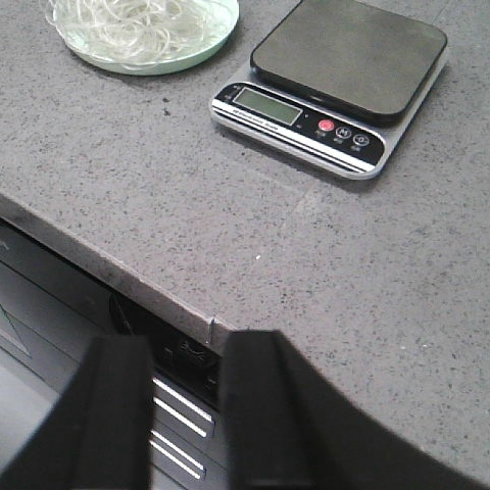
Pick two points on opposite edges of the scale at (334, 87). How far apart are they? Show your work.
Physical size ≈ 14.2 cm
Opposite edges: (258, 45), (415, 114)
Size in pixels = √((415 - 258)² + (114 - 45)²) = 171 px
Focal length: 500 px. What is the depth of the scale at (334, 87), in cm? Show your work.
Distance from the camera = focal length · physical size / size in pixels = 500 · 14.2 / 171 = 41.5 cm
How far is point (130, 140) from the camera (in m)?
0.424
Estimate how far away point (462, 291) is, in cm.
33.8
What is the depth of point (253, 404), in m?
0.088
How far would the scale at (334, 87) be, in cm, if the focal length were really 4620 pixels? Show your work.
Distance from the camera = focal length · physical size / size in pixels = 4620 · 14.2 / 171 = 383.6 cm
